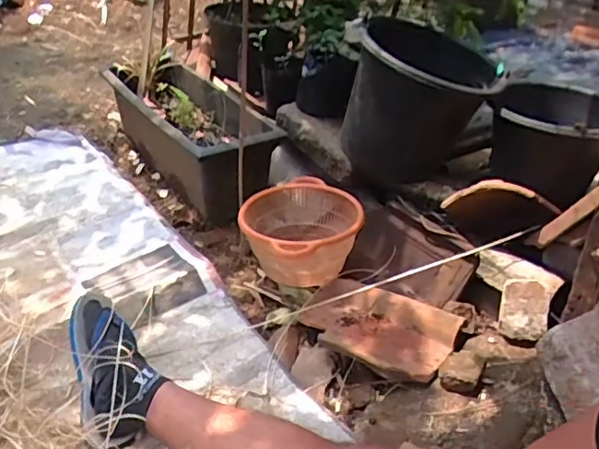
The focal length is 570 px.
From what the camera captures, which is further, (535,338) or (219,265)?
(219,265)

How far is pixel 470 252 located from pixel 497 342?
0.167 meters

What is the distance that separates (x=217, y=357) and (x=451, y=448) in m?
0.416

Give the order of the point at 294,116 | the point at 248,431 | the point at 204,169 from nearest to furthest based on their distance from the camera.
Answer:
the point at 248,431 < the point at 204,169 < the point at 294,116

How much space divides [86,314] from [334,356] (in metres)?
0.424

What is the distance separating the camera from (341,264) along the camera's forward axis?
112.5cm

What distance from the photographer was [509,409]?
0.831m

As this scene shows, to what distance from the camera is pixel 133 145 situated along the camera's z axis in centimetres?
157.1

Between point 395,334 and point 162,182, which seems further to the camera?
point 162,182

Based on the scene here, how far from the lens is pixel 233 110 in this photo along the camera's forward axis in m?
1.351

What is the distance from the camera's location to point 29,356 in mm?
950

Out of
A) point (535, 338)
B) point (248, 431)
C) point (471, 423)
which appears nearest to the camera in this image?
point (248, 431)

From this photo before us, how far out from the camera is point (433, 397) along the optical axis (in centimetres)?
88.2

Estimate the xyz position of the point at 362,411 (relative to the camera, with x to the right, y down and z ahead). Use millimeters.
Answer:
(98, 291, 877)

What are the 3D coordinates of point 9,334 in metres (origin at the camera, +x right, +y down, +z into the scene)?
(-0.515, 0.196, 1.005)

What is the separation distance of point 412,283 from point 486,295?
0.140 metres

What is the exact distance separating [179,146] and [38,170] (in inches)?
17.84

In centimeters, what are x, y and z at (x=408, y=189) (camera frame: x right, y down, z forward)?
(22.5, -7.1, 116.5)

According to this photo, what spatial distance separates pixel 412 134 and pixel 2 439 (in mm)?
909

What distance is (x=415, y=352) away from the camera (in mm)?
957

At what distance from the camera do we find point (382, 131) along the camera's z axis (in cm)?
115.8

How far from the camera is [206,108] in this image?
60.39 inches

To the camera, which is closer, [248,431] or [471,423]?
[248,431]
